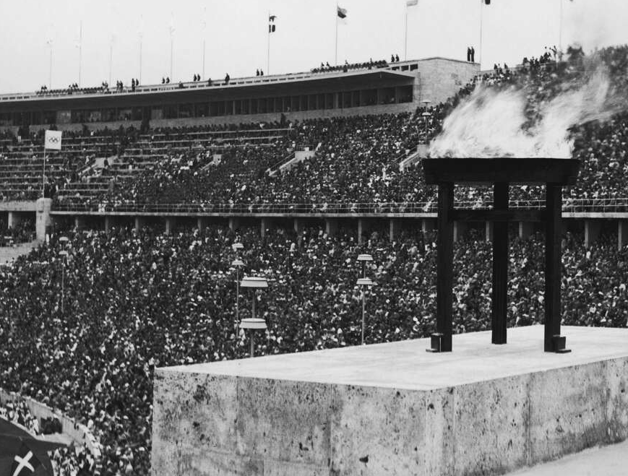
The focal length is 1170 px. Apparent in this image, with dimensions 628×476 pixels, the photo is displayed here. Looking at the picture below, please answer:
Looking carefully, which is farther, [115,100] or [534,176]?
[115,100]

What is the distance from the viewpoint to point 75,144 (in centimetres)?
7416

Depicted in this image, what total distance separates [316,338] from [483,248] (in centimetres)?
937

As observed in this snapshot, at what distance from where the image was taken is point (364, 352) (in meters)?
15.1

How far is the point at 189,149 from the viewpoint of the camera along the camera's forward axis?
220ft

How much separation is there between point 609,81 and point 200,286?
84.8 ft

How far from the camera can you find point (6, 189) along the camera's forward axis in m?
69.7

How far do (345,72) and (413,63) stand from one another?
396 cm

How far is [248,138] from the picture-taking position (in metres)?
65.8

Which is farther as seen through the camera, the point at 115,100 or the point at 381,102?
the point at 115,100

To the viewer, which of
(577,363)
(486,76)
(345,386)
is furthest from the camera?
(486,76)

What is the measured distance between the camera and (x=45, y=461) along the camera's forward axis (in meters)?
29.5

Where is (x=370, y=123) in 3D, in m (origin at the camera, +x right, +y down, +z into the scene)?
(2.91, -5.93, 60.05)

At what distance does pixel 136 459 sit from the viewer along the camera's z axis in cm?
2156

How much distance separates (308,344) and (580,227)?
13.0m

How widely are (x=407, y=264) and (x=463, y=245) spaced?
232 cm

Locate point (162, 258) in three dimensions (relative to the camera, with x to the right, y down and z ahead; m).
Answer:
(-6.47, 0.90, 50.14)

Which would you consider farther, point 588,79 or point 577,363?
point 588,79

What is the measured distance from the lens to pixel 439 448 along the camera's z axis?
10.6 m

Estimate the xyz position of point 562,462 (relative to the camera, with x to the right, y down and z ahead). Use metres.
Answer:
(2.60, 2.35, 12.18)

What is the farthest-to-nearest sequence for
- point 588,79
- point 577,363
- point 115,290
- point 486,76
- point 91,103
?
point 91,103 > point 486,76 > point 115,290 > point 588,79 > point 577,363

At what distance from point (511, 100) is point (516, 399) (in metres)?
5.78

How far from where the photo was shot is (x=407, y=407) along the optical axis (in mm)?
10605
